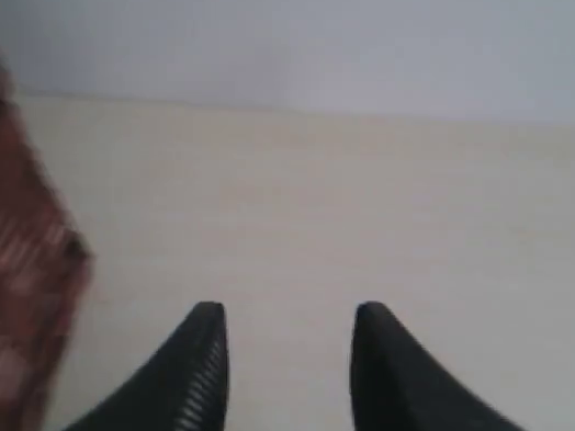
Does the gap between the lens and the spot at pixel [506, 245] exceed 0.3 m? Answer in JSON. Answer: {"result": true}
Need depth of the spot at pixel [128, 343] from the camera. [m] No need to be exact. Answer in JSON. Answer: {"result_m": 0.40}
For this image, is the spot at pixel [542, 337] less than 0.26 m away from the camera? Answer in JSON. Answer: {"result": false}
